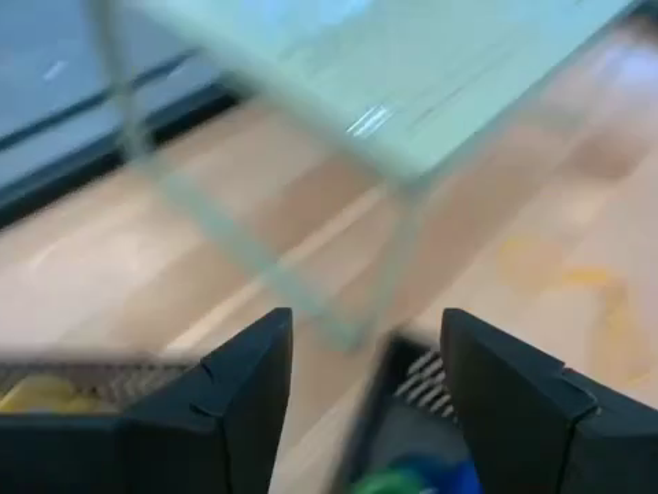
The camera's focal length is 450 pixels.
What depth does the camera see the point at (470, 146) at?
~16.2cm
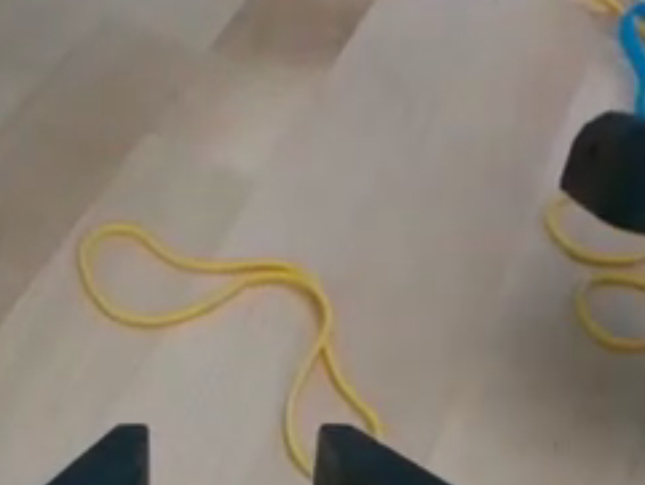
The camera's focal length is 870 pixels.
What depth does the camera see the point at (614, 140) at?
~25.3cm
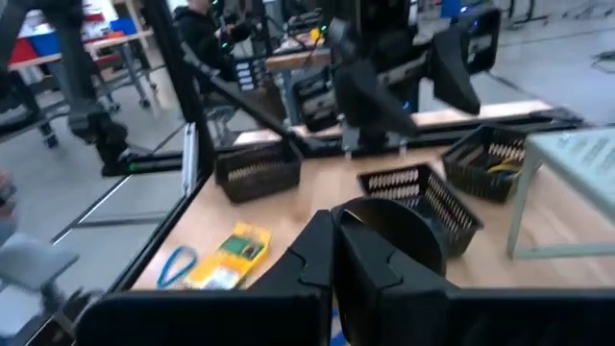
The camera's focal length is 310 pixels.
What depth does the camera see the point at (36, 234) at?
~213.1cm
